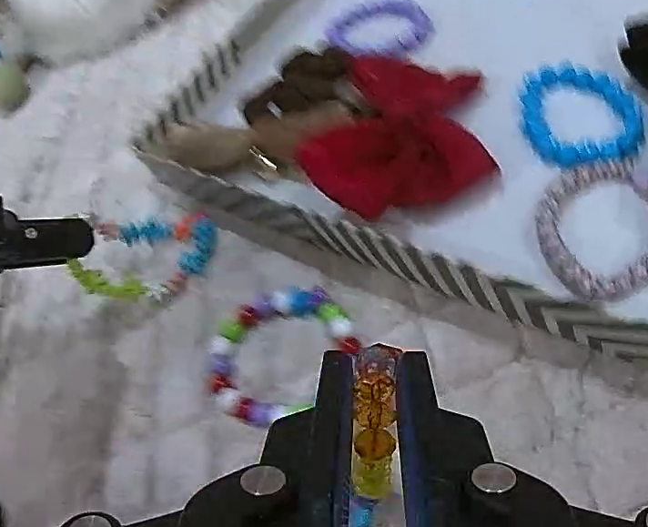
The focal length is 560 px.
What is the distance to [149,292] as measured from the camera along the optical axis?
291 millimetres

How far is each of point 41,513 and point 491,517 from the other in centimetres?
25.3

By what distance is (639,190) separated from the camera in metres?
0.20

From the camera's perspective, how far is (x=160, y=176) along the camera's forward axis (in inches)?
12.60

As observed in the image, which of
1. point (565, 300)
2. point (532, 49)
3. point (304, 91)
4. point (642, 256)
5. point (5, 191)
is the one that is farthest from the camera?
point (5, 191)

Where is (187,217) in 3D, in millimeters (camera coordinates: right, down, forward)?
(-78, -25, 312)

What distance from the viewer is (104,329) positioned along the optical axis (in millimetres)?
291

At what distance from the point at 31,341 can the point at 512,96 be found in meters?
0.31

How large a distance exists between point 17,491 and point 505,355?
25.7 cm

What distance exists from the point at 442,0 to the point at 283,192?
0.17m

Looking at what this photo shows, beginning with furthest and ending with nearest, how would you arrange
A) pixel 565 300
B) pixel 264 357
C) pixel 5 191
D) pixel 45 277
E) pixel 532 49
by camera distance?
pixel 5 191, pixel 45 277, pixel 532 49, pixel 264 357, pixel 565 300

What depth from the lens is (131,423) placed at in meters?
0.24

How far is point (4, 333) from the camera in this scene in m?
0.33

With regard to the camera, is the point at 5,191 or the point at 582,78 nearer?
the point at 582,78

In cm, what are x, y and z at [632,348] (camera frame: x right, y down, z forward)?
(9.5, 2.8, 15.5)

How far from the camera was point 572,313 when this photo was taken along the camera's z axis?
0.16m

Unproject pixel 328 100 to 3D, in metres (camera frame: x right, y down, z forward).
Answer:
(0.002, -0.084, 0.285)

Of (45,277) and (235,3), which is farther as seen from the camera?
(235,3)

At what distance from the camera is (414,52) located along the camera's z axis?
30.6 centimetres

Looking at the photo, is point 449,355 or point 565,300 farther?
point 449,355

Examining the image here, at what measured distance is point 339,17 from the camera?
36.4 cm

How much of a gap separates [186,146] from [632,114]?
0.23 metres

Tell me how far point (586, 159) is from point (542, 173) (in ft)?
0.07
